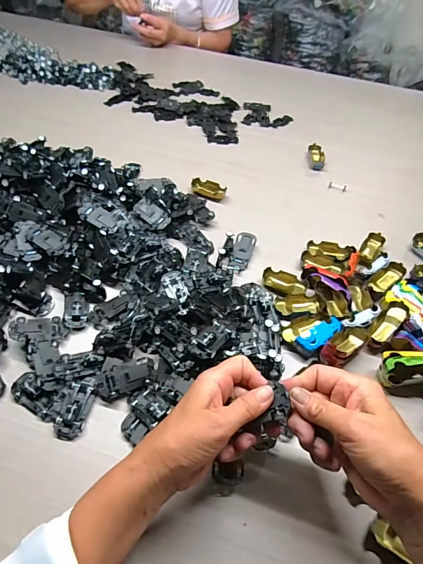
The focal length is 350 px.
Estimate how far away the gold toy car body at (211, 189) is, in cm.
63.3
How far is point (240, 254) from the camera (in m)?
0.532
